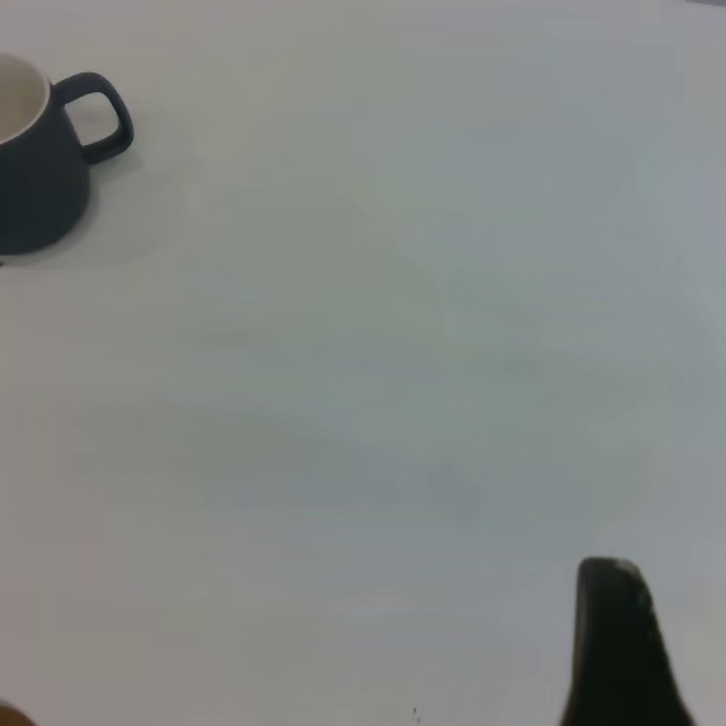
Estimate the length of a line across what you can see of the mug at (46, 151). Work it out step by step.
Physical size ≈ 9.7 cm
Endpoints: (46, 76), (46, 245)
Size in the image = 245 - 76 = 169 px
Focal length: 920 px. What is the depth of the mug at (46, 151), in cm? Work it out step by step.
Distance from the camera = focal length * physical size / size in the image = 920 * 9.7 / 169 = 52.8 cm
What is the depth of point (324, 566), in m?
0.47
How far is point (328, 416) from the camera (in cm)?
50.7
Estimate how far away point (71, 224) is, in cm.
55.0
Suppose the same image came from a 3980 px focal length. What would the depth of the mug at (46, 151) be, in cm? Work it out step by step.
Distance from the camera = focal length * physical size / size in the image = 3980 * 9.7 / 169 = 228.4 cm
